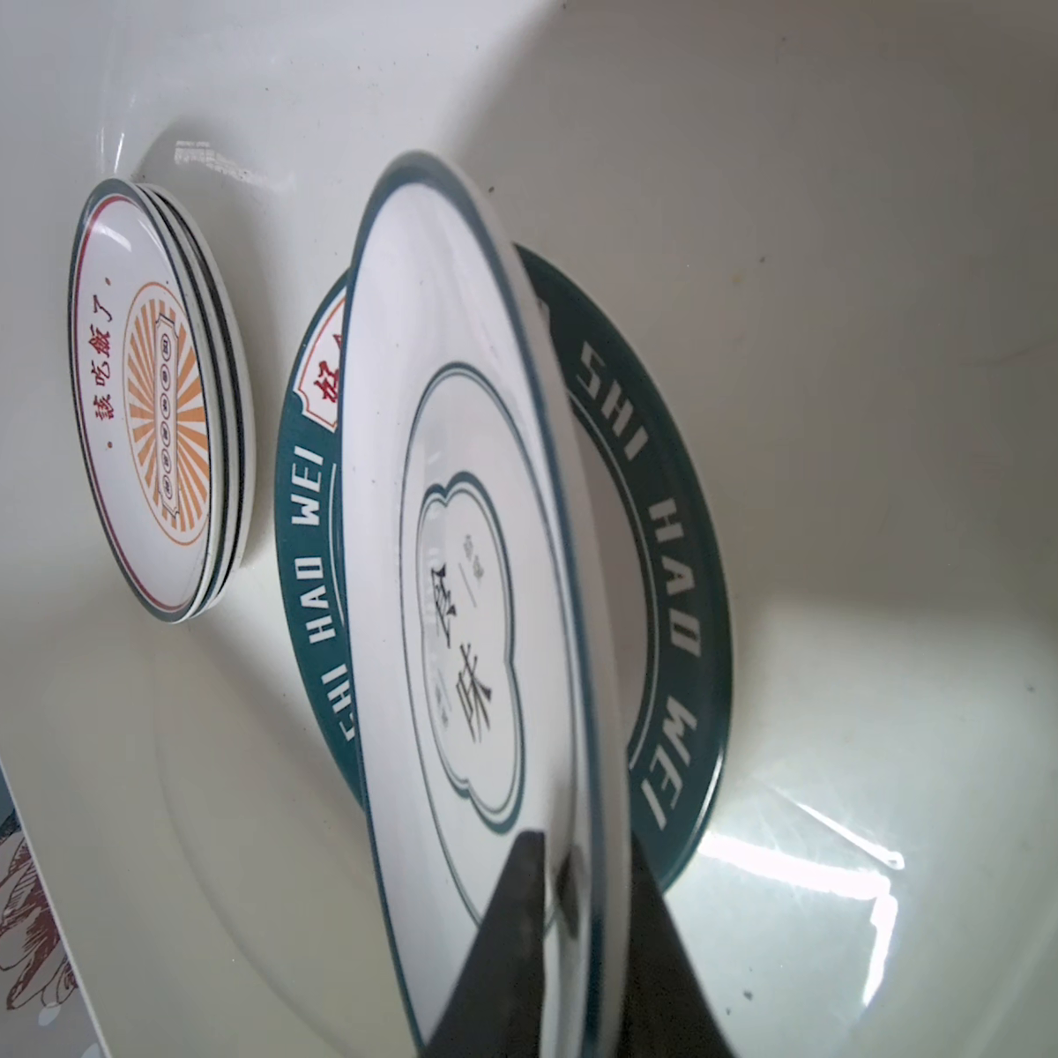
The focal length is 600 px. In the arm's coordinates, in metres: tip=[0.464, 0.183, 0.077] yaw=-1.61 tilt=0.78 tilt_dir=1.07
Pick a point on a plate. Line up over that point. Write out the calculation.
Plate: at (480, 648)
Spot straight below the gripper: (684, 764)
Offset right in the image ≈ -0.045 m
Offset up in the image ≈ 0.016 m
Image right, in the arm's axes = (cos(yaw), sin(yaw)) = (cos(-1.61), sin(-1.61)) = (-0.039, -0.999)
Image up, in the arm's axes = (-sin(yaw), cos(yaw)) = (0.999, -0.039)
Move = offset right * image right + offset up * image up = -0.045 * (-0.039, -0.999) + 0.016 * (0.999, -0.039) = (0.018, 0.044) m
New position = tip + move = (0.464, 0.183) + (0.018, 0.044) = (0.482, 0.227) m
Length of the move = sqrt(0.018^2 + 0.044^2) = 0.048 m
Lined up already (within 0.02 m)? 0.048 >= 0.02, so no
